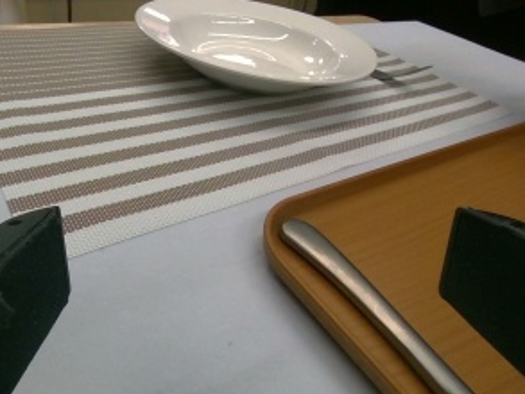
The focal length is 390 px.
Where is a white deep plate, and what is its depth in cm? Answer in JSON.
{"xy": [264, 49], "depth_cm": 39.2}
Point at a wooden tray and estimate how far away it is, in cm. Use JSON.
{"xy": [515, 174], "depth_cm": 27.9}
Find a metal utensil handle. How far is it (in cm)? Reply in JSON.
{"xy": [301, 237], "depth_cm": 18.6}
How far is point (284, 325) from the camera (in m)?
0.160
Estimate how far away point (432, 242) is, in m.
0.209
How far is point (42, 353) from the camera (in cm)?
13.7
